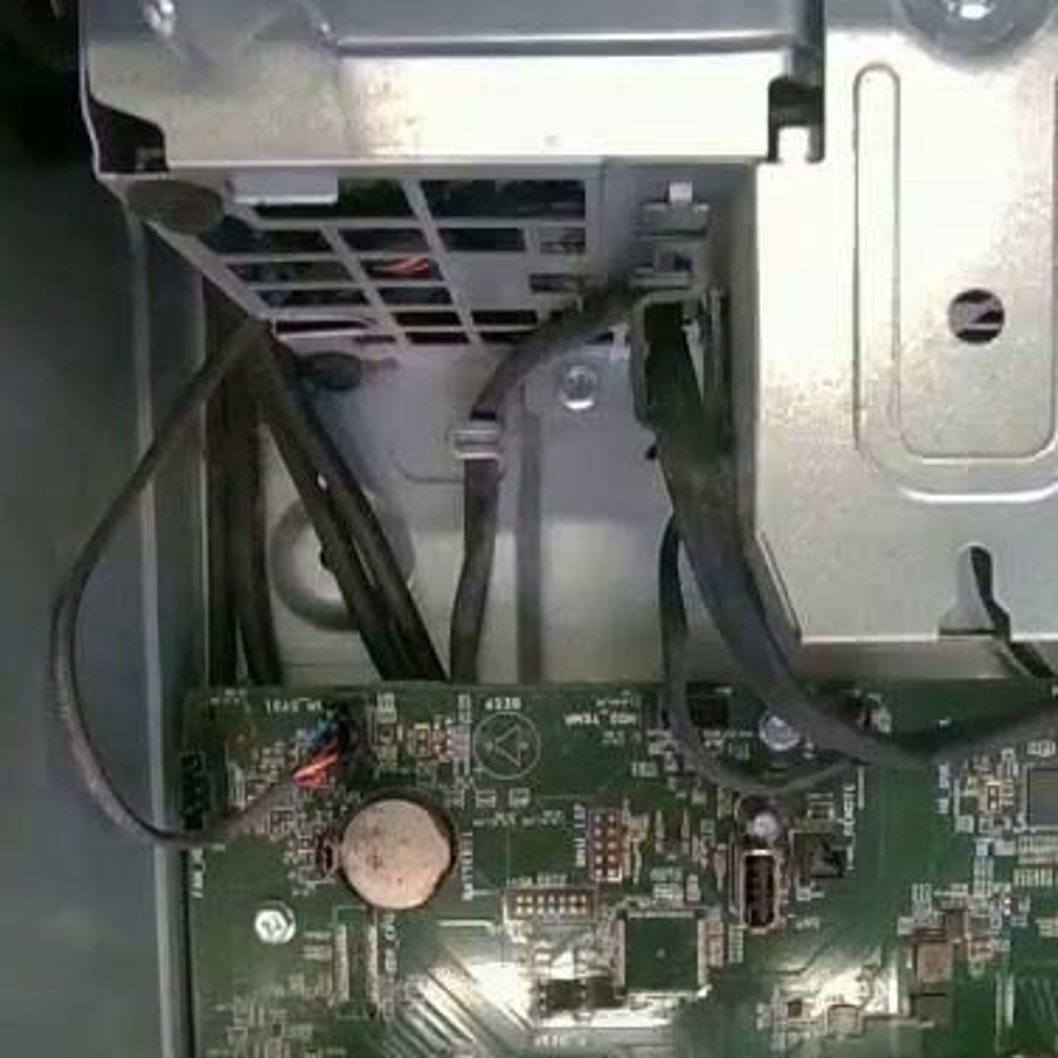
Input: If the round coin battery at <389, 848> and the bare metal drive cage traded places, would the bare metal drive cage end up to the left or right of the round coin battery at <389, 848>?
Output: left
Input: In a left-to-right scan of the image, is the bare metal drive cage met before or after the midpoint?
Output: after
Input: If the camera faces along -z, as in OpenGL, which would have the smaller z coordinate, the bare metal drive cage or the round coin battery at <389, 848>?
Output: the round coin battery
